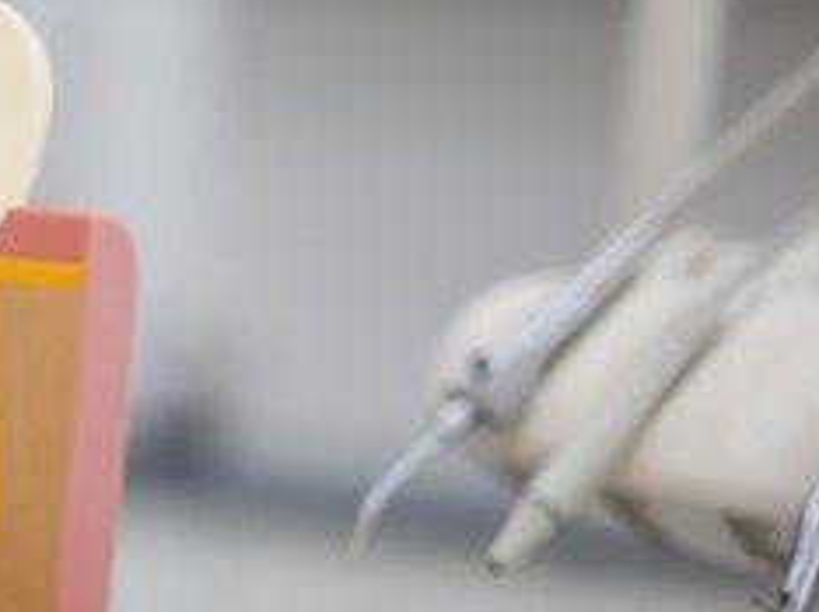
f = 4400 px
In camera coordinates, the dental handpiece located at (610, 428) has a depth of 1216 millimetres.
